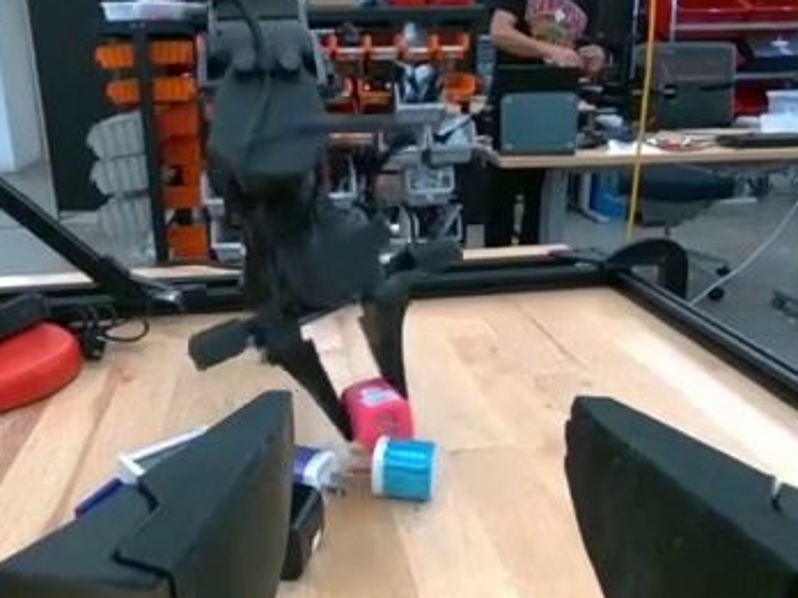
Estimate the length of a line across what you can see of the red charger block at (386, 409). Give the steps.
Real size ≈ 3.6 cm
Edge pixels: (352, 419), (409, 403)
Size in the image = √((409 - 352)² + (419 - 403)²) = 59 px
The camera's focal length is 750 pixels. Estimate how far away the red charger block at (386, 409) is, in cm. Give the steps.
Depth = focal length × real size / size in the image = 750 × 3.6 / 59 = 45.8 cm
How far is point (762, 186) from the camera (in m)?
4.479
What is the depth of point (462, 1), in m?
2.320
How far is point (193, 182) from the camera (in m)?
2.617
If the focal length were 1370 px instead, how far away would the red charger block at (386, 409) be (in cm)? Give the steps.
Depth = focal length × real size / size in the image = 1370 × 3.6 / 59 = 83.6 cm
